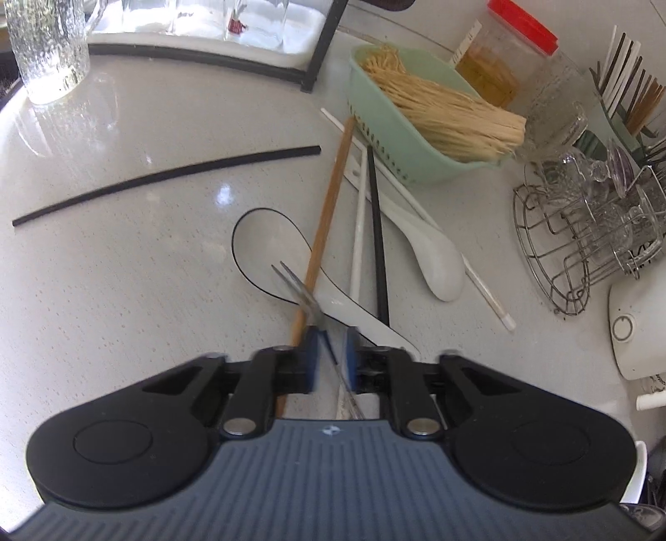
Depth of the surface at <500, 321> minus depth of the surface at <213, 224>?
4.9 cm
How far back from the lens is the surface at <128, 189>?
17.0 cm
depth from camera for the surface at <137, 195>
17.1 cm
distance from camera to the surface at <125, 178>?
17.2 cm
How far is the surface at <150, 266> from where the picture was taken?
16.0 cm
